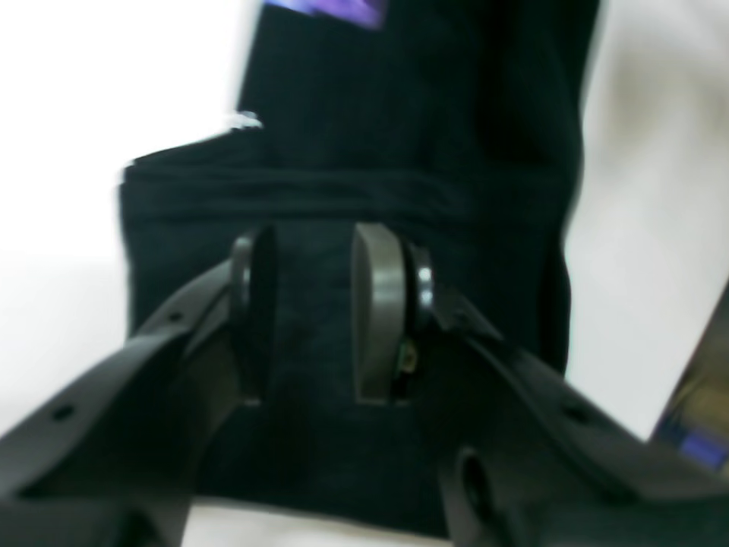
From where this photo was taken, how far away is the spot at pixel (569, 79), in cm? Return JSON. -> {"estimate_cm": 21.6}
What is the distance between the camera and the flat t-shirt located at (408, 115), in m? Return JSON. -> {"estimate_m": 0.211}
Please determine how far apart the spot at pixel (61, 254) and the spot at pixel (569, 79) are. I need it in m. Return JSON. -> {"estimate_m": 0.271}
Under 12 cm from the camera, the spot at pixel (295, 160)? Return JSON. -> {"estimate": false}
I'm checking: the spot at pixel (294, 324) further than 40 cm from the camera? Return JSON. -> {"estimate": false}
